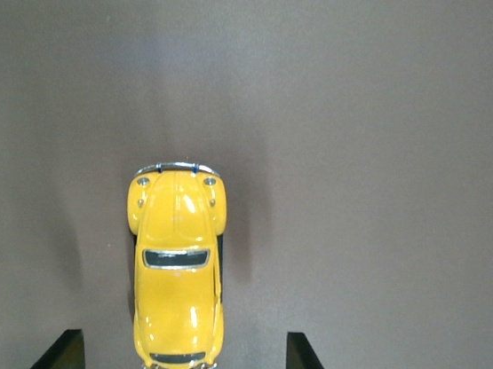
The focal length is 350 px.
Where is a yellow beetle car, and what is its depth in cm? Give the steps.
Pixel: (176, 199)
Opposite edges: (135, 270), (221, 270)
Apparent size = 221 - 135 = 86 px
True size ≈ 4.0 cm
Distance from the camera = focal length · true size / apparent size = 350 · 4.0 / 86 = 16.3 cm
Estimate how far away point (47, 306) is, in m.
0.18
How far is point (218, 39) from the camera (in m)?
0.17
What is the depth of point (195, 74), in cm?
17.0
